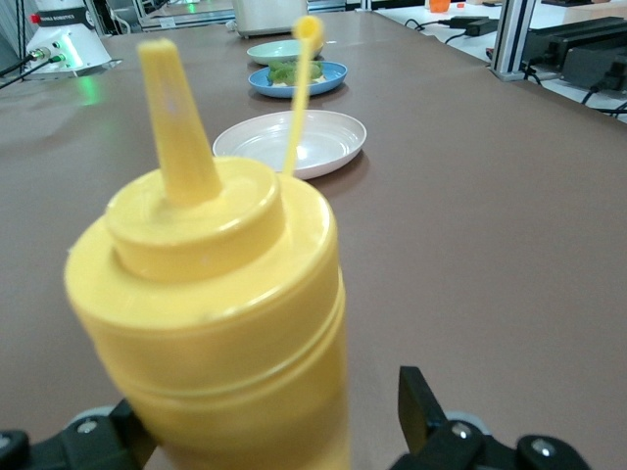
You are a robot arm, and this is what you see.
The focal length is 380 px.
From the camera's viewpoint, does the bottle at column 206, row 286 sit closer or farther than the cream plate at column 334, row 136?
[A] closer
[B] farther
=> A
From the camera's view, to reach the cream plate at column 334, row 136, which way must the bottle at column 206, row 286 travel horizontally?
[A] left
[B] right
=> B
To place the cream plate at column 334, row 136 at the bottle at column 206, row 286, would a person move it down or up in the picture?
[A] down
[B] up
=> A
